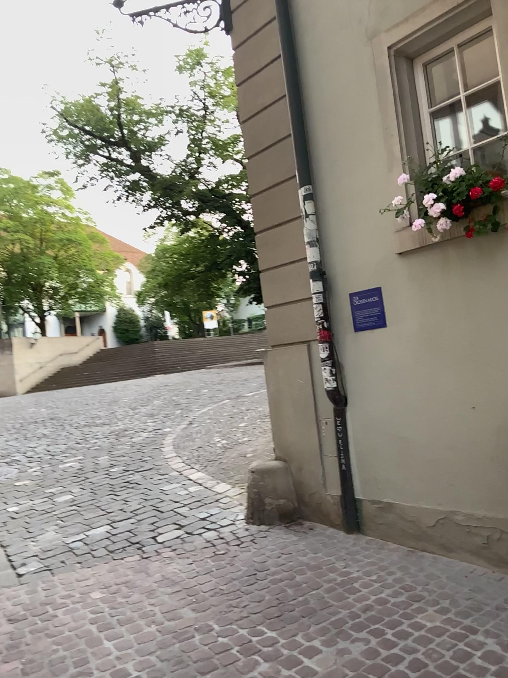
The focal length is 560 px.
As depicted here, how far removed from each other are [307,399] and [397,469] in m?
0.88

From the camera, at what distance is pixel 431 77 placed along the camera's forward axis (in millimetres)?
3752

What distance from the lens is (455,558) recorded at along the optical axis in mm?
3447

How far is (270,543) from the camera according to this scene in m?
4.02

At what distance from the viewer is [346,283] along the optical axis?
405 centimetres

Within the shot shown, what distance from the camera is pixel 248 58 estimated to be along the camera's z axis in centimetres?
466

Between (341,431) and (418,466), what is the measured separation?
0.65 metres

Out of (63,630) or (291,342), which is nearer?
(63,630)

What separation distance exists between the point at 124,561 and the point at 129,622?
871 mm

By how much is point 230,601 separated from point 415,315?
80.9 inches

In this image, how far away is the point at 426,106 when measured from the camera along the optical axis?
3.80 metres

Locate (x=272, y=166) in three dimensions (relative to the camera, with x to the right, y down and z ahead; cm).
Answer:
(14, -134, 445)

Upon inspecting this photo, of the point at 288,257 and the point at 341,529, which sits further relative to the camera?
the point at 288,257

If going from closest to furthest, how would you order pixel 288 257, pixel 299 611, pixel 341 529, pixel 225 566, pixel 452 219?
1. pixel 299 611
2. pixel 452 219
3. pixel 225 566
4. pixel 341 529
5. pixel 288 257

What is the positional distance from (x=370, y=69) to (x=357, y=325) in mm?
1722

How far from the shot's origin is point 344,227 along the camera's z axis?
13.2 ft

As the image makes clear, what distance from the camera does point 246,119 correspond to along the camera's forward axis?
475 cm

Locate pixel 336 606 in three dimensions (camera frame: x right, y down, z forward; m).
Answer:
(0.43, 1.44, 3.02)

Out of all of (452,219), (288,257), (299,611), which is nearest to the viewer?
(299,611)

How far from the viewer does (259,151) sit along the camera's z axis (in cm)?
465

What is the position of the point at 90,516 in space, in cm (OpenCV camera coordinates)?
(-142, 155, 487)

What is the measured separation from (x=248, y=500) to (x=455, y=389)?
6.30 feet

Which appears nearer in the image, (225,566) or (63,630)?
(63,630)
